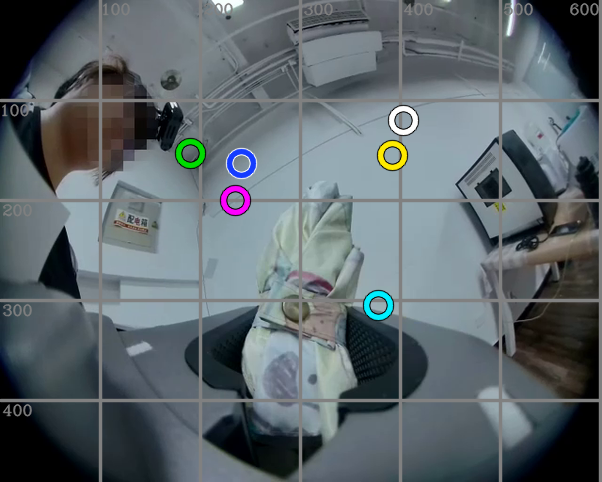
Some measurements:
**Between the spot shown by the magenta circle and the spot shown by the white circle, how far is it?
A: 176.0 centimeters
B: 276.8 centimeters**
A

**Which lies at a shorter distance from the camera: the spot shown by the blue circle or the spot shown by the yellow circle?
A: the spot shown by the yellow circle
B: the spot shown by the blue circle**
A

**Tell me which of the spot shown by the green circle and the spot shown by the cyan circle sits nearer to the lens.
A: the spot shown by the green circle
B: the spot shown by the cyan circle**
B

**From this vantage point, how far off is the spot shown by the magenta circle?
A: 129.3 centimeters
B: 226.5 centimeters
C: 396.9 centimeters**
A

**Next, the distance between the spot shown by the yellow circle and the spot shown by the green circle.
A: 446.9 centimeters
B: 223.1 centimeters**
B

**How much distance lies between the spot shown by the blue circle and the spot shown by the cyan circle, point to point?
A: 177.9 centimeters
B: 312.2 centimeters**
A

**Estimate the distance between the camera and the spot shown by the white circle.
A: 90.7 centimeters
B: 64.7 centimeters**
A

